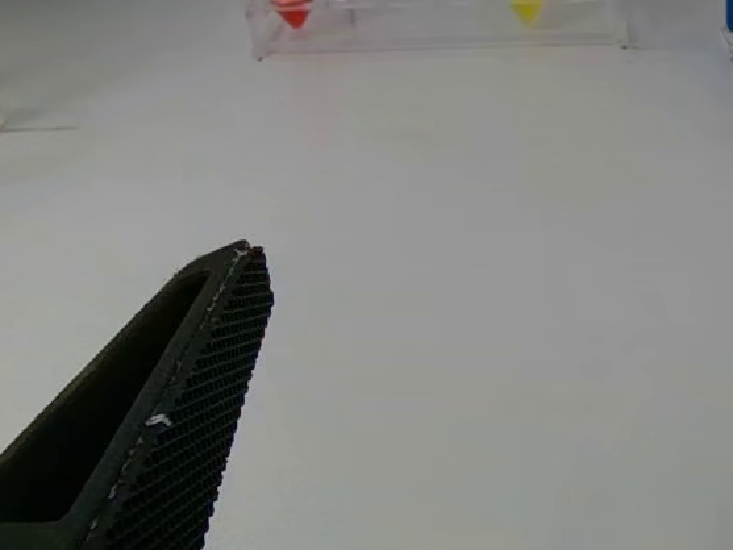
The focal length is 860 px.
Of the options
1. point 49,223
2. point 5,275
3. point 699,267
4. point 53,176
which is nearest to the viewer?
point 699,267

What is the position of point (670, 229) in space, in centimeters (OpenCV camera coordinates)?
(13.4, -2.0, 36.3)

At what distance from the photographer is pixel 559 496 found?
26.0cm

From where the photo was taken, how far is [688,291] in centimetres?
32.7

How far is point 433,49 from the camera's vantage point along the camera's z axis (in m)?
0.547

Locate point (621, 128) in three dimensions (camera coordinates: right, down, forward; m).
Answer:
(0.135, -0.078, 0.439)

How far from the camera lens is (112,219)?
42.9 cm

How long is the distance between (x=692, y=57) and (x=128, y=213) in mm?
330

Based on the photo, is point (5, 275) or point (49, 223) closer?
point (5, 275)

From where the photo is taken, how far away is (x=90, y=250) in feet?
1.348

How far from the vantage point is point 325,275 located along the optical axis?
0.371 metres

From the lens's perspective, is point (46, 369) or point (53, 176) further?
point (53, 176)

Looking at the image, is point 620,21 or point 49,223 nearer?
point 49,223

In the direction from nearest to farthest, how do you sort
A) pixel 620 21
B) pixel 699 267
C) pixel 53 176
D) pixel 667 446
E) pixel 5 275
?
pixel 667 446, pixel 699 267, pixel 5 275, pixel 53 176, pixel 620 21

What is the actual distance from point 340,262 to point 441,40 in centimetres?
23.3

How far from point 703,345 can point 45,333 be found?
0.257 meters

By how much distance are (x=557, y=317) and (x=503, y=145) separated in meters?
0.139

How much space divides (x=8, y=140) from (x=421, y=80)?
0.228 m

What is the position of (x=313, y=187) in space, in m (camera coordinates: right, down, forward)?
(-0.023, -0.042, 0.429)

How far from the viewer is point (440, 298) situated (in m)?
0.347

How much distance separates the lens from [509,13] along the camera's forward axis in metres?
0.534

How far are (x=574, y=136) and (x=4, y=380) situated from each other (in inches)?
11.04

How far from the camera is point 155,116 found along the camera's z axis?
514mm
